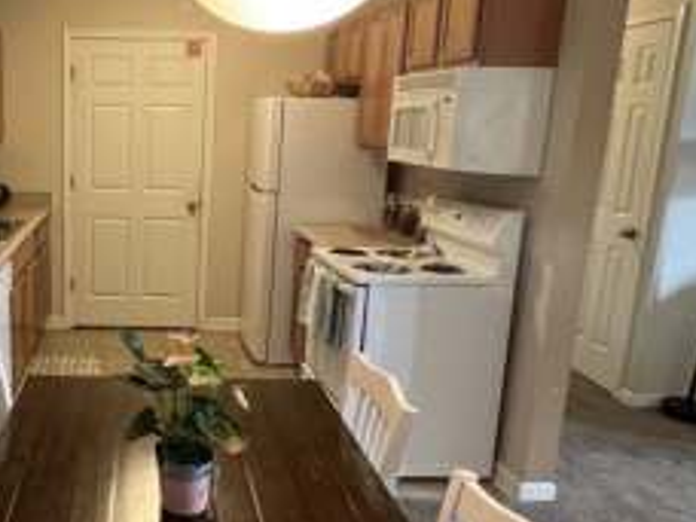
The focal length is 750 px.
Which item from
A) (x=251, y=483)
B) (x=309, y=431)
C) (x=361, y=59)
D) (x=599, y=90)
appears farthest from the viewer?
(x=361, y=59)

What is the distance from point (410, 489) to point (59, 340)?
2.73 m

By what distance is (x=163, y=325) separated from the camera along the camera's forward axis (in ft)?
17.8

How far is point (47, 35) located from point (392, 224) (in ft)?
8.67

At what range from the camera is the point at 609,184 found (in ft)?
16.2

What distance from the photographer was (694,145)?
15.0ft

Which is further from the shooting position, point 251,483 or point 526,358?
point 526,358

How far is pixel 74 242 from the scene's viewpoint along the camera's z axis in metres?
5.16

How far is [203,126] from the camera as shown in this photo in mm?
5248

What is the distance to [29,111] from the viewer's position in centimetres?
492

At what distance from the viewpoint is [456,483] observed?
1523 mm

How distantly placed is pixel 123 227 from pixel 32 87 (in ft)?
3.87

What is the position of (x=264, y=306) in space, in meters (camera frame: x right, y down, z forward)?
(-0.54, 0.29, 4.67)

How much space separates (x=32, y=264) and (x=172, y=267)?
1407 mm

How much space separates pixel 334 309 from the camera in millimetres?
3370

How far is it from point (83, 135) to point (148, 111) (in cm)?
48

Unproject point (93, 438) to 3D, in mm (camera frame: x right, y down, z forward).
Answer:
(-626, 441, 1752)

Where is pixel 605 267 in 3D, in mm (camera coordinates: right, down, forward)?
(1389, 50, 4960)

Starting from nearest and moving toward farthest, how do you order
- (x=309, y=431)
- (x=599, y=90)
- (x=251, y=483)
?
1. (x=251, y=483)
2. (x=309, y=431)
3. (x=599, y=90)

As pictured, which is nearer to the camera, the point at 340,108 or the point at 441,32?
the point at 441,32

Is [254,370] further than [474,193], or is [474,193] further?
[254,370]

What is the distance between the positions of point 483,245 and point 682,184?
1.59 meters

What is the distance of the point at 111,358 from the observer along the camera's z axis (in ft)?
15.2
